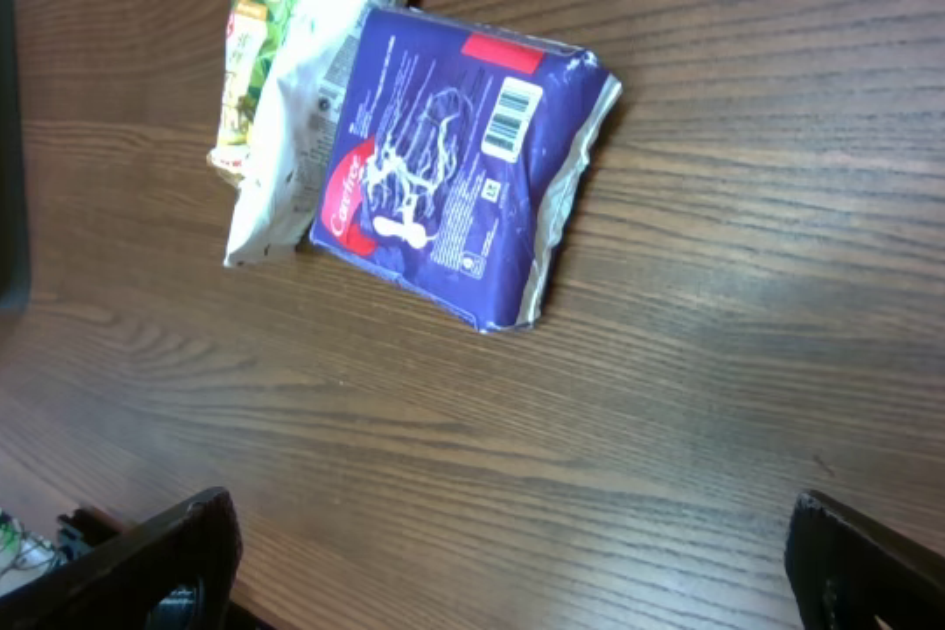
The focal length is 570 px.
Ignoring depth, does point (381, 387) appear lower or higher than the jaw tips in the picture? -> higher
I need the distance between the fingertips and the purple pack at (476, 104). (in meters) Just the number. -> 0.197
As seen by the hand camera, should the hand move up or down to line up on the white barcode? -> up
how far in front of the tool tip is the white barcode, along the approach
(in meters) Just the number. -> 0.183
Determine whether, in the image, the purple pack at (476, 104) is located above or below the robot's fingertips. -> above
